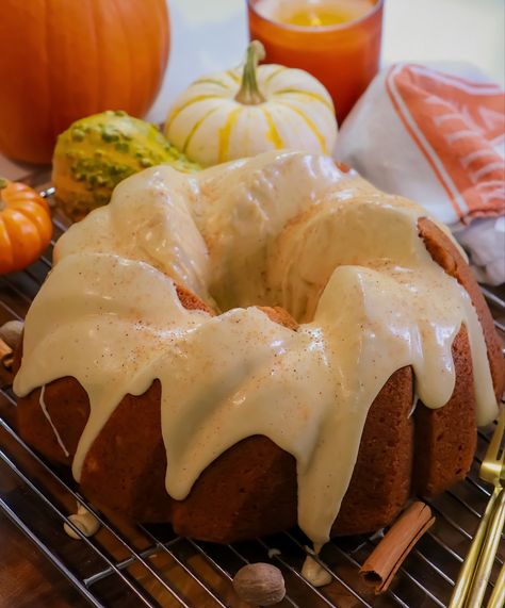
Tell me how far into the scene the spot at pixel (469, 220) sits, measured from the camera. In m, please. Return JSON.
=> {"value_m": 0.898}
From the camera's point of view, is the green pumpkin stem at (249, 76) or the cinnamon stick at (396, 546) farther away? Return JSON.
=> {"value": "green pumpkin stem"}
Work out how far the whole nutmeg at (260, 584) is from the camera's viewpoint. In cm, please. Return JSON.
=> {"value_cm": 68.3}
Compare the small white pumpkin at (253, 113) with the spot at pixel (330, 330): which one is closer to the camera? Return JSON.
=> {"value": "spot at pixel (330, 330)"}
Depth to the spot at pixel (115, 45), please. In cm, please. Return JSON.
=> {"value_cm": 94.0}
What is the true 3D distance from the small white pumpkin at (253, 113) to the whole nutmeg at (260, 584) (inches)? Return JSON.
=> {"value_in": 13.0}
